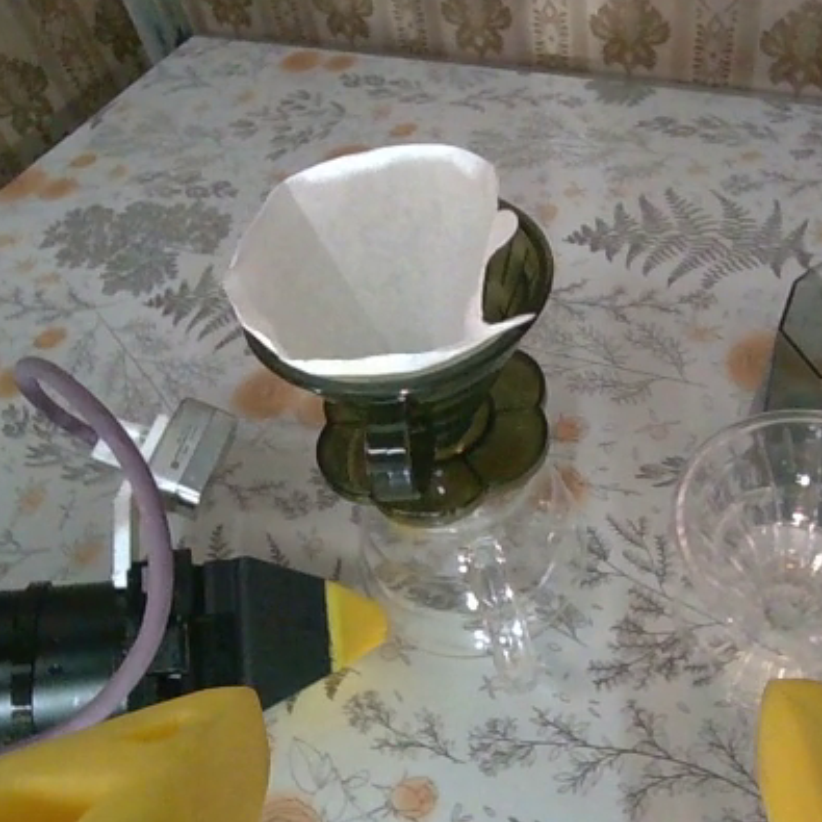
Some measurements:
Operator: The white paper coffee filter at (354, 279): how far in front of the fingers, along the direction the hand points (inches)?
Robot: Approximately 8.7 in.
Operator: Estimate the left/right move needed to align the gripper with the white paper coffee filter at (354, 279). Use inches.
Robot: Just about 2.1 in left.
